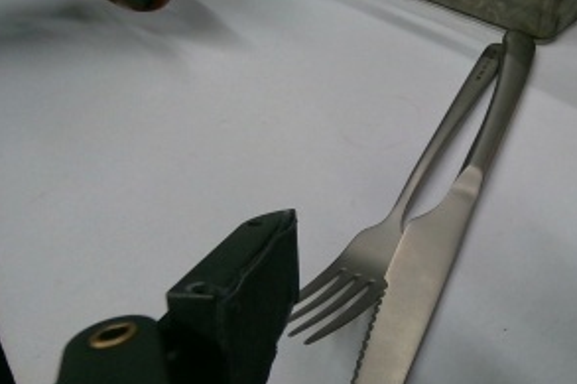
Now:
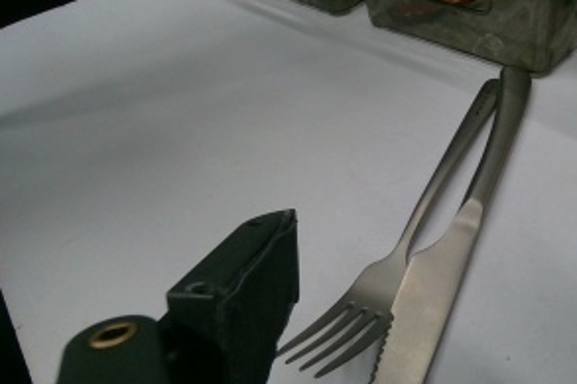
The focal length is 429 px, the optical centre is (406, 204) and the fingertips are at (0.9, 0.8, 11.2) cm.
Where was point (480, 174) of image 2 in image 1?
[480, 141]
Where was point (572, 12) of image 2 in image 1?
out of view
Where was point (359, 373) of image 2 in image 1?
[350, 341]
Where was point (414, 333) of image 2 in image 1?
[409, 301]
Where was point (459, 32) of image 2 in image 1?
out of view
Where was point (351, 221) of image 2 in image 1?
[344, 185]
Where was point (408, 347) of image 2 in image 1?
[402, 315]
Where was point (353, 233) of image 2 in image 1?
[346, 197]
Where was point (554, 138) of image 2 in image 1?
[557, 107]
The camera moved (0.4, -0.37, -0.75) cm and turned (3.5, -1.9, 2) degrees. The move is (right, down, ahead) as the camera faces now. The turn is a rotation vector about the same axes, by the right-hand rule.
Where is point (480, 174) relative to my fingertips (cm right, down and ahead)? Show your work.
In image 1: (480, 141)
Lens distortion: small
Corrected for the turn = (480, 141) rotated by (-3.5, 1.9, -2) degrees = (492, 164)
Disparity in x = 492 - 480 = 12 px
Pixels from centre = 492 - 406 = 86 px
Depth = (focal length × move right - pixels from centre × move ahead) / disparity = (429 × 0.4 - 86 × (-0.75)) / 12 = (171.6 - (-64.5)) / 12 = 236.1 / 12 = 19.7 cm
Right of the camera = (x - centre x) × depth / focal length = (480 - 406) × 19.7 / 429 = 3.4 cm
Down from the camera = (y - centre y) × depth / focal length = (174 - 204) × 19.7 / 429 = -1.4 cm
From the fingertips = (right, down, depth) - fingertips = (3.4, -1.4, 19.7) - (0.9, 0.8, 11.2) = (2.5, -2.2, 8.5) cm
Between the fingers? no
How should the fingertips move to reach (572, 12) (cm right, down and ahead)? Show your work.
In image 1: out of view, so can't triangulate
Depth by eye ≈ 23.1 cm
Right of the camera = (x - centre x) × depth / focal length = (572 - 406) × 23.1 / 429 = 8.9 cm
Down from the camera = (y - centre y) × depth / focal length = (12 - 204) × 23.1 / 429 = -10.3 cm
From the fingertips = (right, down, depth) - fingertips = (8.9, -10.3, 23.1) - (0.9, 0.8, 11.2) = (8.0, -11.1, 11.9) cm
Between the fingers? no
